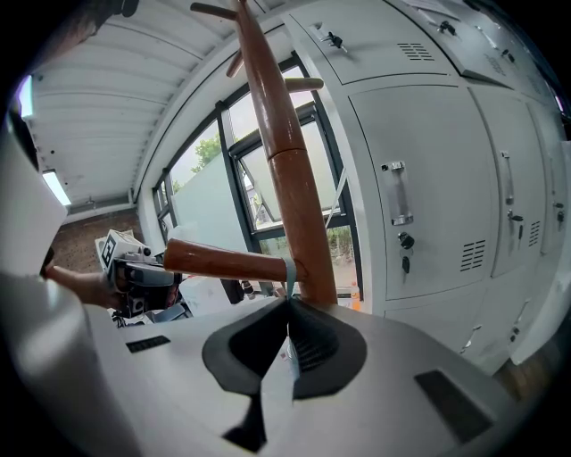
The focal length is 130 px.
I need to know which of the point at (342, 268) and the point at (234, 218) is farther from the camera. The point at (234, 218).
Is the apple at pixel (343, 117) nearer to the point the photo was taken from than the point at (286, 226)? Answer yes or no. Apple not found.
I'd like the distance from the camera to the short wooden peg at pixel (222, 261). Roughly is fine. Roughly 8cm.
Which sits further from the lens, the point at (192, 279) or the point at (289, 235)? The point at (192, 279).
